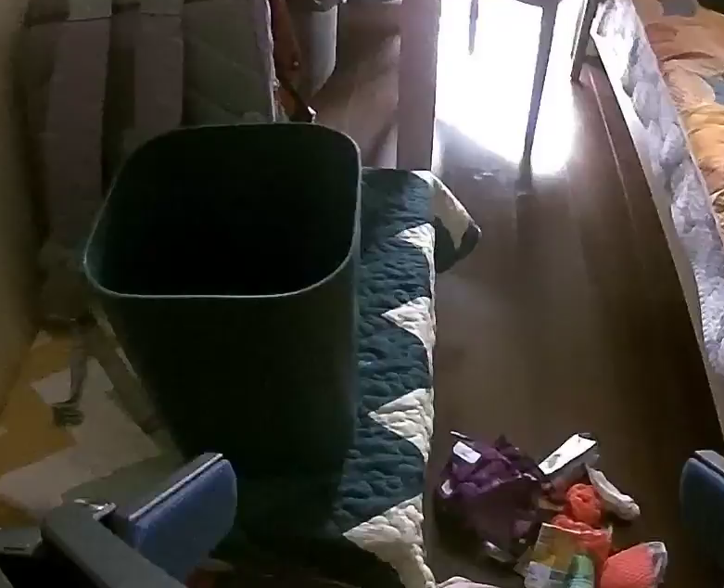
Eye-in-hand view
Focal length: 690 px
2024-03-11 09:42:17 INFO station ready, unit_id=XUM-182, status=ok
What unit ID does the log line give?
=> XUM-182
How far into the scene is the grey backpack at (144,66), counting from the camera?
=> 0.708 m
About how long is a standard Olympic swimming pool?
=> 50 metres
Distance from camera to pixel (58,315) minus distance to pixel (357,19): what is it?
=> -1.279 m
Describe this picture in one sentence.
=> An empty dark bin stands by a green and white quilted cloth in a room with a brown floor, with a small pile of colourful items on the floor and bright light coming in at the back.
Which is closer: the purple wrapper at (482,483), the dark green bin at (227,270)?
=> the dark green bin
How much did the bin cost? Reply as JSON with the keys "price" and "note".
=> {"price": null, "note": "The photo does not show what the bin cost."}
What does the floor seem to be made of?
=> Wood, or something that looks like it
